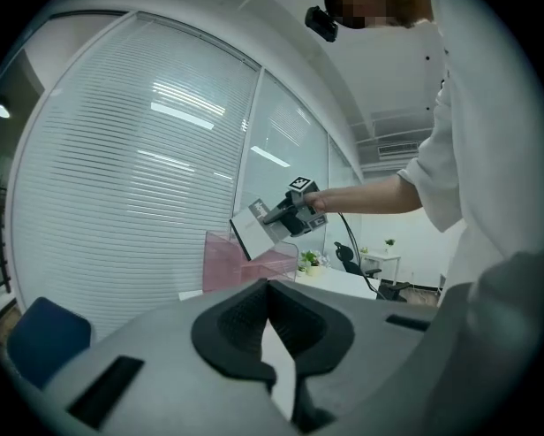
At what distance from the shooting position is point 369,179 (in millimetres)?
3125

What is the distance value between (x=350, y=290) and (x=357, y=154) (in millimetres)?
3277

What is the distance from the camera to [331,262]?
1.602m

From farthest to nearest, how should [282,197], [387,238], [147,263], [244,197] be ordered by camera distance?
[387,238]
[282,197]
[244,197]
[147,263]

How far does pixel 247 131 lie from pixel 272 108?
0.372 metres

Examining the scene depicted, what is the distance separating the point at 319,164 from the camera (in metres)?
1.314

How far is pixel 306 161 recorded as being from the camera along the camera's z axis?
1146mm

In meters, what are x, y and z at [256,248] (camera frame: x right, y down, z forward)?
(-0.041, 0.080, 0.345)

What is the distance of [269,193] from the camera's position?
0.845m

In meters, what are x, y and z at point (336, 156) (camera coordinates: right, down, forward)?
(0.952, -0.891, 1.746)

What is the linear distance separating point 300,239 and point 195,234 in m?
0.817

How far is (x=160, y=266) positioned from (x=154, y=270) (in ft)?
0.088

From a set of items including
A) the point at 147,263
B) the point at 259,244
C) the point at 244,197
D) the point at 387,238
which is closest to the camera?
the point at 259,244

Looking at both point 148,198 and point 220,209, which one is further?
point 220,209

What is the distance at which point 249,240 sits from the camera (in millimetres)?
360

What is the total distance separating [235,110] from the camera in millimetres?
640

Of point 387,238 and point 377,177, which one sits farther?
point 377,177

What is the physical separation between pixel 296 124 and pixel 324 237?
1183 mm

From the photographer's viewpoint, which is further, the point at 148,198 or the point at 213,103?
the point at 213,103

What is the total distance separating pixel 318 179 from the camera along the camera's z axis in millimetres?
1300

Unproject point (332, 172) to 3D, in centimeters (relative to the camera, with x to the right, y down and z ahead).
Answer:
(78.0, -59.1, 158.6)

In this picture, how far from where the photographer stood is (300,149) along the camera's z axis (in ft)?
3.536

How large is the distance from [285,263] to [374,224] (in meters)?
3.481
